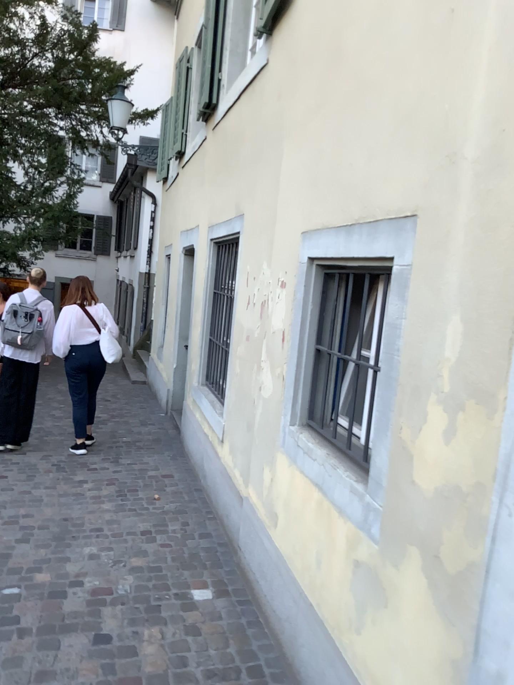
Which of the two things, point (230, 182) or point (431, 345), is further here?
point (230, 182)

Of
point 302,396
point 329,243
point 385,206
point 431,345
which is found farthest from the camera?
point 302,396

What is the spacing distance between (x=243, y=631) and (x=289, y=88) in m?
2.73

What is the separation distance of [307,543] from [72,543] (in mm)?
1757

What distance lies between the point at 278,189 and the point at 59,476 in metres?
3.00

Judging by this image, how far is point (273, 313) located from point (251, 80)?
1.80 meters

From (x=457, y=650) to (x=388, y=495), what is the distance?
0.46 meters

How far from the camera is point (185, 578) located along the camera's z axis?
10.1 ft

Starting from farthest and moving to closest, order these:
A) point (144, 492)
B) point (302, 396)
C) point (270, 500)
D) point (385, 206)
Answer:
point (144, 492)
point (270, 500)
point (302, 396)
point (385, 206)

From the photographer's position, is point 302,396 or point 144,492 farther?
point 144,492

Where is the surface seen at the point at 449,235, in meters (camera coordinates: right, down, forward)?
(0.51, -0.26, 1.49)

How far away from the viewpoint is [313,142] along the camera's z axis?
8.52 feet

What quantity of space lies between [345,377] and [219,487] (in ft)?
6.42

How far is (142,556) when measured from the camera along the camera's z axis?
129 inches

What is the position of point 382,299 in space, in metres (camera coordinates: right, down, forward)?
(0.45, -0.12, 2.00)

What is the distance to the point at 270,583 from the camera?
2.69 meters

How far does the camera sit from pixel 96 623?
2596 millimetres

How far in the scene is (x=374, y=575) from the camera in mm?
1760

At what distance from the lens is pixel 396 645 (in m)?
1.59

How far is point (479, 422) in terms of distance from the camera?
4.31ft

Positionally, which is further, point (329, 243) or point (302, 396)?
point (302, 396)

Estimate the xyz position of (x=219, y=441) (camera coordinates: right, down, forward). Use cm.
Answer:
(-27, 80, 424)

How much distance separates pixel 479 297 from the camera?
135 centimetres
